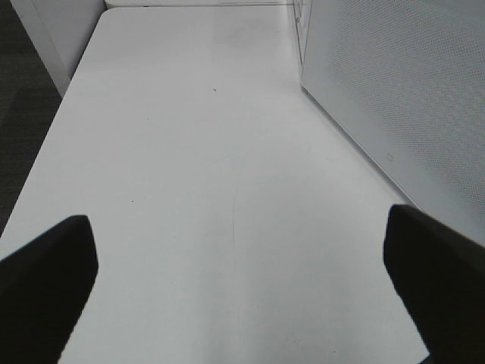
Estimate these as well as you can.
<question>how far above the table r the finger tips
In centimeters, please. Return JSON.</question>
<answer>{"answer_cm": 24.2}</answer>
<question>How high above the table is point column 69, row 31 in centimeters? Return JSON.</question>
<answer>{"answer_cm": 4.1}</answer>
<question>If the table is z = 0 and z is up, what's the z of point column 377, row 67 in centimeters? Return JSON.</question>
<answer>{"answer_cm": 11.9}</answer>
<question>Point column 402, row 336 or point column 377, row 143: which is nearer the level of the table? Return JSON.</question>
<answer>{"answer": "point column 402, row 336"}</answer>
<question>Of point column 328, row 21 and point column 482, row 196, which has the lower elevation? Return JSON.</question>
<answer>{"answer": "point column 482, row 196"}</answer>
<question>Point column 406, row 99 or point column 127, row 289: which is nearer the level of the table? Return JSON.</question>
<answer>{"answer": "point column 127, row 289"}</answer>
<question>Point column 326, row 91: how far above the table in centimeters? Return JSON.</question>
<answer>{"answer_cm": 4.0}</answer>
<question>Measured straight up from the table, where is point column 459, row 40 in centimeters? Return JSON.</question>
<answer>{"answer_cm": 18.7}</answer>
